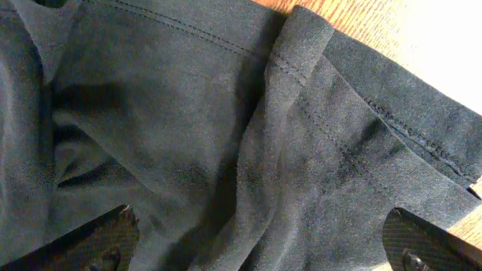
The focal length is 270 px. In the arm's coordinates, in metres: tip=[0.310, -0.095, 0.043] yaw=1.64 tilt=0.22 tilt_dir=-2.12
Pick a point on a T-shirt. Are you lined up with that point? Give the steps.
T-shirt: pixel (199, 109)
Where the gripper would land: (277, 162)
Offset right in the picture ≈ -0.043 m
Offset up in the picture ≈ 0.025 m
Picture right, in the arm's axes = (cos(yaw), sin(yaw)) = (cos(1.64), sin(1.64)) = (-0.069, 0.998)
Picture up, in the arm's axes = (-sin(yaw), cos(yaw)) = (-0.998, -0.069)
Move = offset right × picture right + offset up × picture up = -0.043 × (-0.069, 0.998) + 0.025 × (-0.998, -0.069) = (-0.022, -0.045) m
New position = tip + move = (0.310, -0.095) + (-0.022, -0.045) = (0.288, -0.140) m
Length of the move = √((-0.022)² + (-0.045)²) = 0.050 m
Lined up (within 0.02 m)? 0.050 ≥ 0.02, so no
